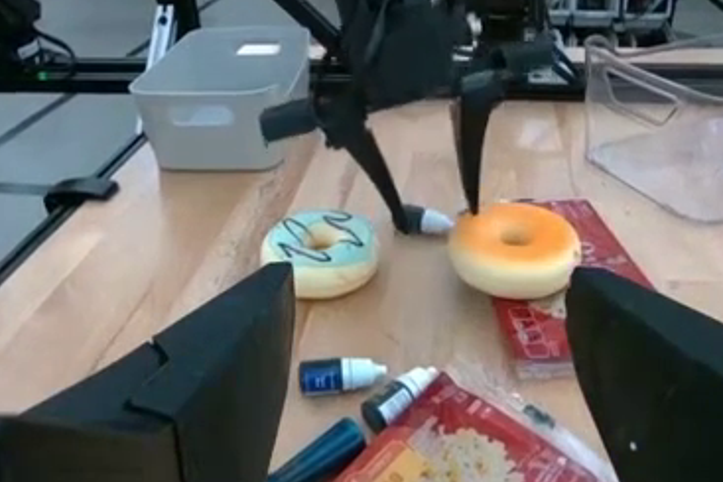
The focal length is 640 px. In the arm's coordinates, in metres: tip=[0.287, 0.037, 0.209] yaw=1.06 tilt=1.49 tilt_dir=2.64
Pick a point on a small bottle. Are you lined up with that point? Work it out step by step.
Small bottle: pixel (337, 374)
Spot straight below the gripper: below the image
Gap right in the image ≈ -0.036 m
Gap up in the image ≈ 0.183 m
Image right, in the arm's axes = (cos(yaw), sin(yaw)) = (cos(1.06), sin(1.06)) = (0.489, 0.872)
Image up, in the arm's axes = (-sin(yaw), cos(yaw)) = (-0.872, 0.489)
Move = gap right × image right + gap up × image up = -0.036 × (0.489, 0.872) + 0.183 × (-0.872, 0.489) = (-0.177, 0.058) m
Target = tip + move = (0.287, 0.037) + (-0.177, 0.058) = (0.110, 0.095) m
Distance to move = √((-0.177)² + 0.058²) = 0.186 m
Lined up (within 0.02 m)? 0.186 ≥ 0.02, so no
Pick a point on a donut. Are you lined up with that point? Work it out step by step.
Donut: pixel (320, 241)
Spot straight below the gripper: below the image
Gap right in the image ≈ -0.051 m
Gap up in the image ≈ 0.290 m
Image right, in the arm's axes = (cos(yaw), sin(yaw)) = (cos(1.06), sin(1.06)) = (0.489, 0.872)
Image up, in the arm's axes = (-sin(yaw), cos(yaw)) = (-0.872, 0.489)
Move = gap right × image right + gap up × image up = -0.051 × (0.489, 0.872) + 0.290 × (-0.872, 0.489) = (-0.278, 0.097) m
Target = tip + move = (0.287, 0.037) + (-0.278, 0.097) = (0.009, 0.134) m
Distance to move = √((-0.278)² + 0.097²) = 0.294 m
Lined up (within 0.02 m)? 0.294 ≥ 0.02, so no
